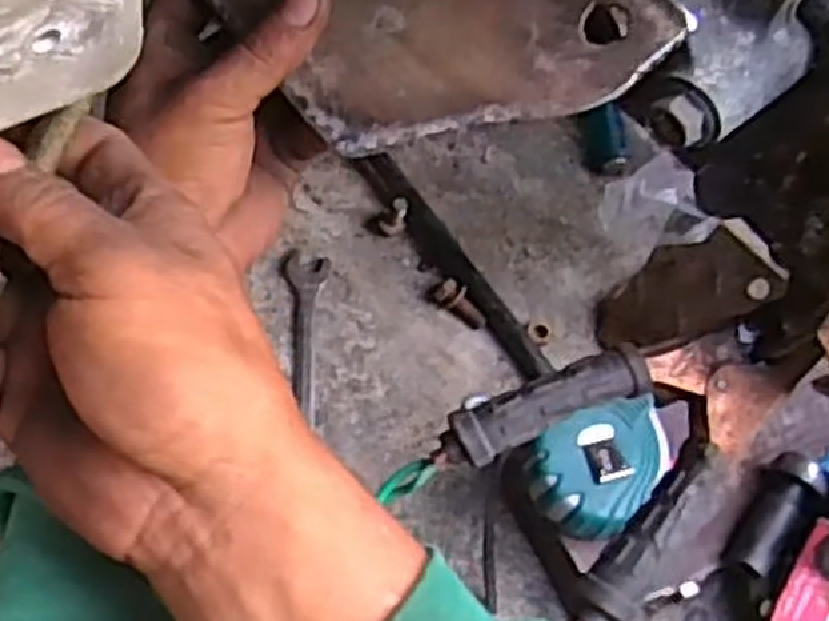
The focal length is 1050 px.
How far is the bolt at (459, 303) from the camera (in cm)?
78.9
